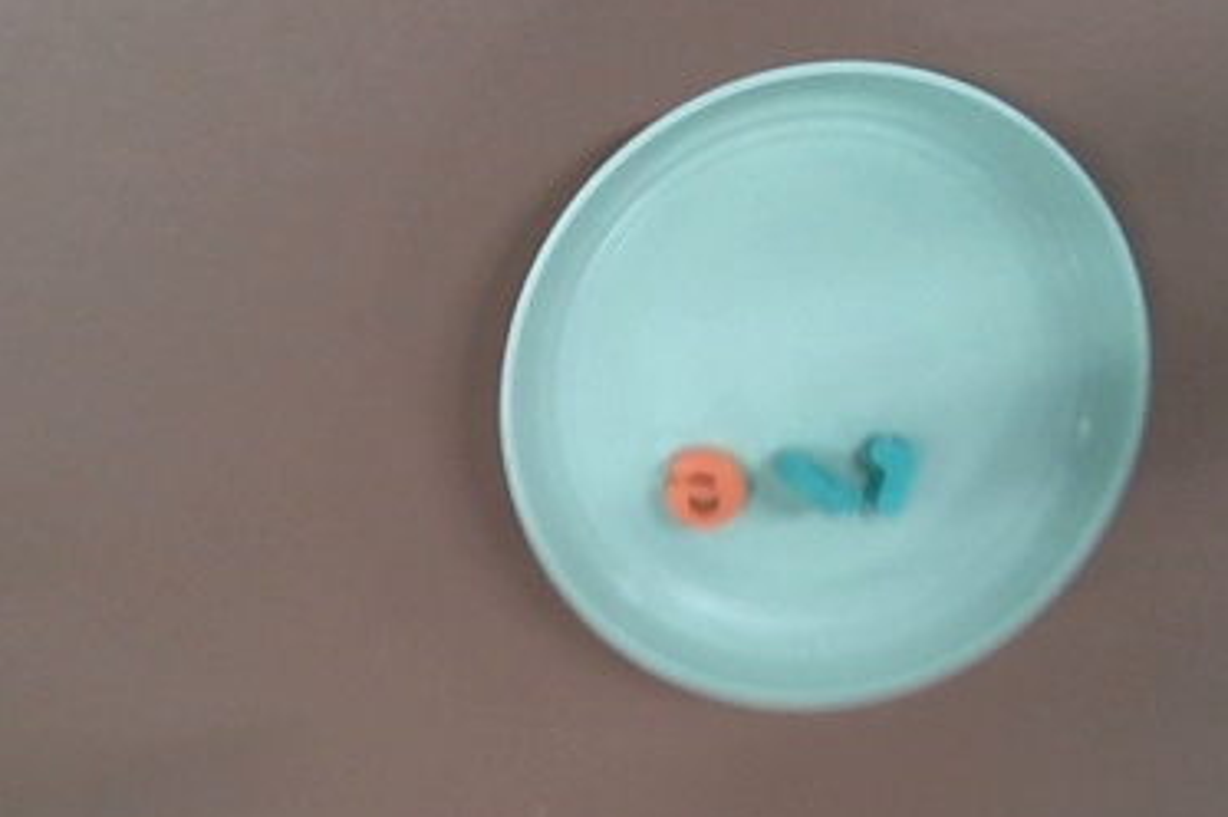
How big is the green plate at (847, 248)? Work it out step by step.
Physical size: about 19.7 cm
Edges: (502, 385), (1147, 385)
Size in pixels = 1147 - 502 = 645 px
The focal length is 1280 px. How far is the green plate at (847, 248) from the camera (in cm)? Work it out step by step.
Distance from the camera = focal length * physical size / size in pixels = 1280 * 19.7 / 645 = 39.1 cm
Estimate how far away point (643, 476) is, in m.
0.40
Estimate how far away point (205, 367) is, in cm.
38.2
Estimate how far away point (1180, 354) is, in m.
0.42
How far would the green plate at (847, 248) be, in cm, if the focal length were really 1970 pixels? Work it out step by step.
Distance from the camera = focal length * physical size / size in pixels = 1970 * 19.7 / 645 = 60.2 cm
